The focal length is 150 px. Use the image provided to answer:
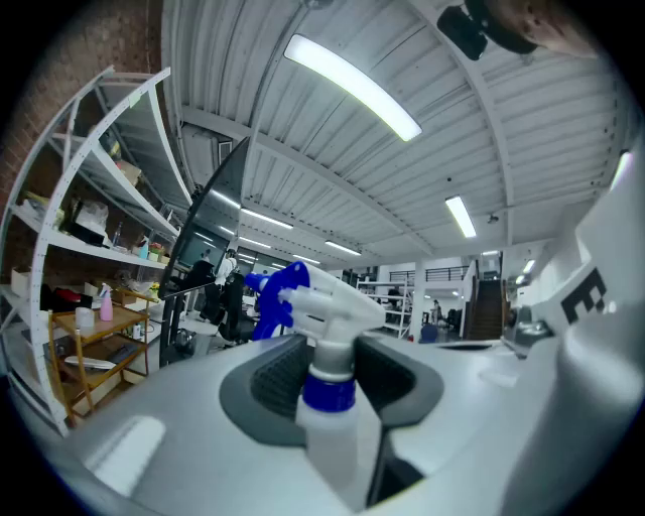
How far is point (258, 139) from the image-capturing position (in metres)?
1.424

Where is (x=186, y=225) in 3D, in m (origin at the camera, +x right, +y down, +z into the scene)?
(-0.446, -0.104, 0.389)

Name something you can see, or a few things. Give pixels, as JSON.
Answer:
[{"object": "bottle", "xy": [325, 337]}]

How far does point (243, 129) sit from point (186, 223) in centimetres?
161.3

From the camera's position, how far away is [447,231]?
7.877 ft

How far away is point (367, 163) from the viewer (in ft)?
5.576

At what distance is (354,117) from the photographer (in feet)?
3.909

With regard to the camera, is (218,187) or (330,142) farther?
(330,142)

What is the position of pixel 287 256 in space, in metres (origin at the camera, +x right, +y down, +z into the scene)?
(-0.952, -0.023, 3.840)

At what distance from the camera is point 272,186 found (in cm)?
235.0

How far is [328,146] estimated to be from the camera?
1.577m

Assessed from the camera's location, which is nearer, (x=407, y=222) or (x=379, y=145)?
(x=379, y=145)

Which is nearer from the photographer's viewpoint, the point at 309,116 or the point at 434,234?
the point at 309,116

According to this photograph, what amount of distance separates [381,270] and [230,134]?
361.5cm

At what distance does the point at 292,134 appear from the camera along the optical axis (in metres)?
1.473

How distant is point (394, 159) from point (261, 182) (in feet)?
6.769

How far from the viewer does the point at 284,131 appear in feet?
4.729

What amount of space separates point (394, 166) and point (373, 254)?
2.314 m
